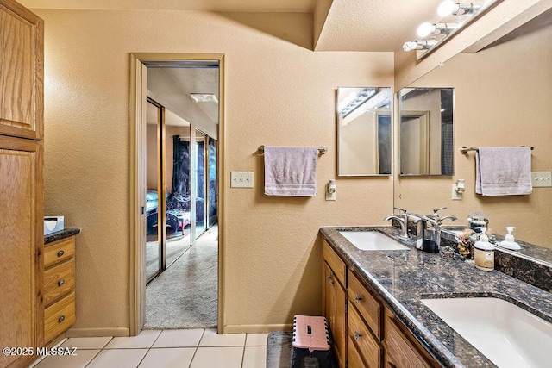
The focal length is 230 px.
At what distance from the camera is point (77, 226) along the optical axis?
173 centimetres

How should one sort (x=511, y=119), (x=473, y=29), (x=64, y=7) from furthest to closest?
(x=64, y=7) → (x=473, y=29) → (x=511, y=119)

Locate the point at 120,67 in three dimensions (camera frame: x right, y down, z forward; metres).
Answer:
(-1.17, -0.87, 1.73)

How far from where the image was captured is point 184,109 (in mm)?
3514

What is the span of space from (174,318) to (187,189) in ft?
7.63

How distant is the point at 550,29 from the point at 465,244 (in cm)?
86

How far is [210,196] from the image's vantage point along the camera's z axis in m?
5.16

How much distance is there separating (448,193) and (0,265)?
2.32 m

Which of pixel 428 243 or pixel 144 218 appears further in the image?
pixel 144 218

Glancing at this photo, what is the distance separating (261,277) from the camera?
1.77 metres

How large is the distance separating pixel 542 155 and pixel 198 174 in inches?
167

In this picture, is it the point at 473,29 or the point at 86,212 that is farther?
the point at 86,212

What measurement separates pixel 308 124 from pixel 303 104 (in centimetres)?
16

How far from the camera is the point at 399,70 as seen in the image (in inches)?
68.0

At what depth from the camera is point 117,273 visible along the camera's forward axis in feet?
5.70

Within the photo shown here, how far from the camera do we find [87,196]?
5.66 ft

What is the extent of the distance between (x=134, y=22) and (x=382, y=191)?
227 cm

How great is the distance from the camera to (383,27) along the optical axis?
1506 millimetres

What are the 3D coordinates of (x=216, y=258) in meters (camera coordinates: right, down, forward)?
(-0.86, 1.06, 3.31)

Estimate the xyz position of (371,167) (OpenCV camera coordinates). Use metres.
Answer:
(0.73, -0.13, 1.78)

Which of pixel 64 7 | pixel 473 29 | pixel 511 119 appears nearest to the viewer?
pixel 511 119

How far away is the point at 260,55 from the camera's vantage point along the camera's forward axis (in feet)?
5.76
